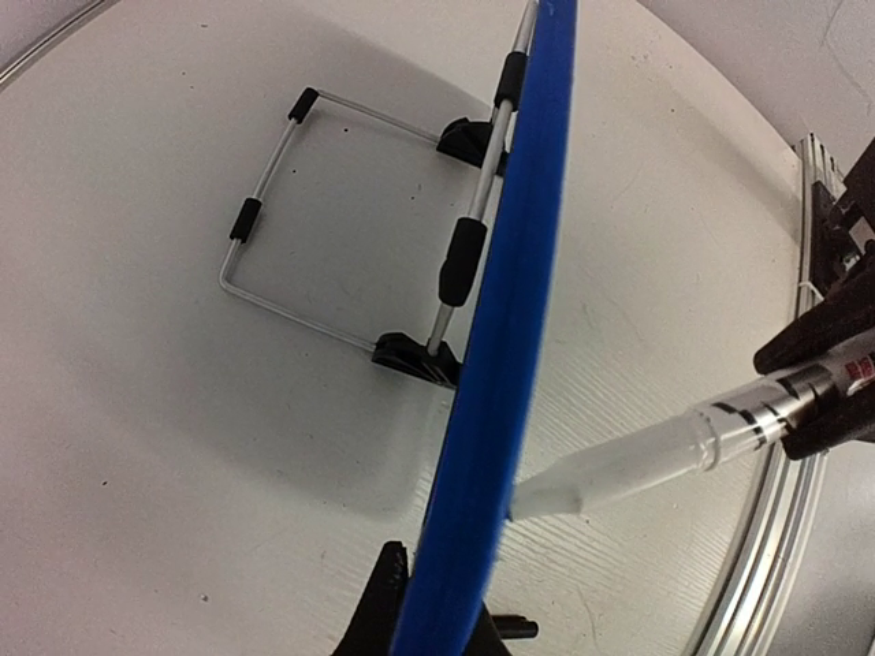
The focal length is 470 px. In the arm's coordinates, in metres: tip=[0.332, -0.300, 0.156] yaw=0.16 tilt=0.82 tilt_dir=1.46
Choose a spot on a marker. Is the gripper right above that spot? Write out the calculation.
Marker: at (629, 466)
Going straight down, the gripper lands at: (349, 507)
Error right in the picture ≈ 0.014 m
Error up in the picture ≈ 0.017 m
Picture right, in the arm's axes = (cos(yaw), sin(yaw)) = (cos(0.16), sin(0.16)) = (0.987, 0.159)
Picture up, in the arm's axes = (-sin(yaw), cos(yaw)) = (-0.159, 0.987)
Move = error right × picture right + error up × picture up = 0.014 × (0.987, 0.159) + 0.017 × (-0.159, 0.987) = (0.011, 0.019) m
Target = tip + move = (0.332, -0.300) + (0.011, 0.019) = (0.343, -0.281) m
Distance to move = √(0.011² + 0.019²) = 0.022 m
Lined up (within 0.02 m)? 0.022 ≥ 0.02, so no
